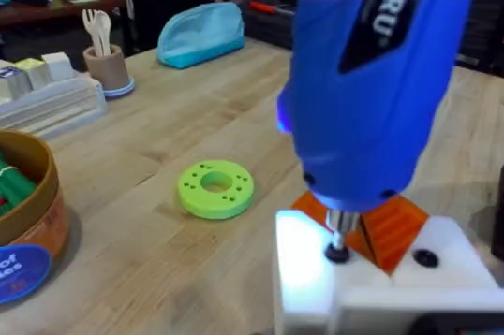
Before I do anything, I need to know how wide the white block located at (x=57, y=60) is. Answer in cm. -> About 3.0 cm.
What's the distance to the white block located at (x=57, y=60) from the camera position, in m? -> About 0.481 m.
